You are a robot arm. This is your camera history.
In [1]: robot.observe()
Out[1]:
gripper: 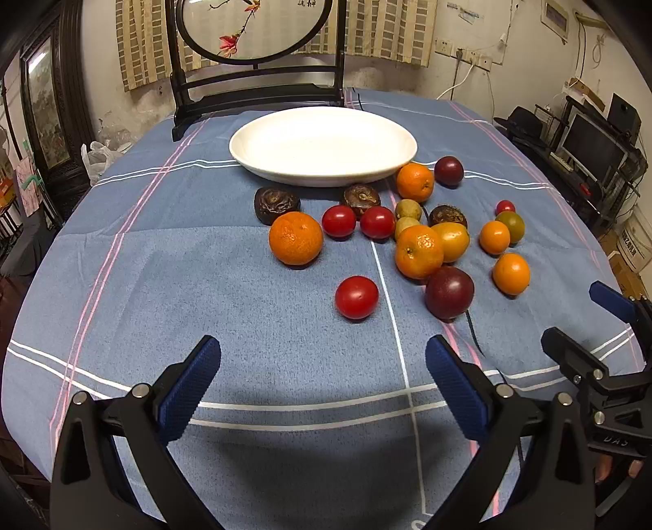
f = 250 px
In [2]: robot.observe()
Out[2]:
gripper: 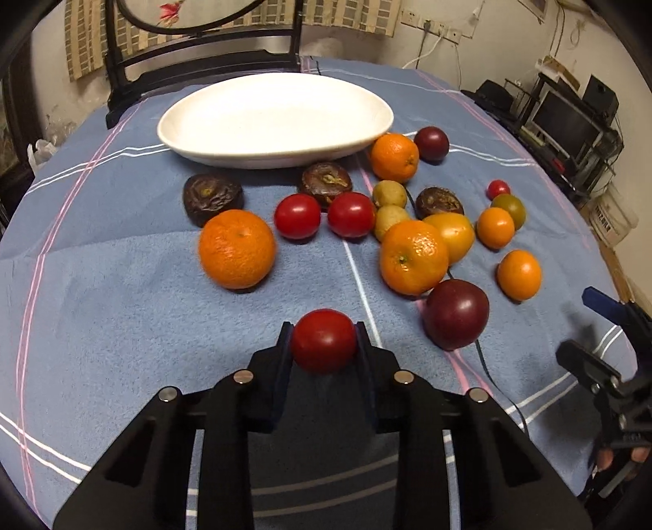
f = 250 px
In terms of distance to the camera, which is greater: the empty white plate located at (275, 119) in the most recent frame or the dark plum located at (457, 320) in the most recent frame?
My answer is the empty white plate.
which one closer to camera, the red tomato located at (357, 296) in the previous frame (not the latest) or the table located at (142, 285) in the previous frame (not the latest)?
That's the red tomato.
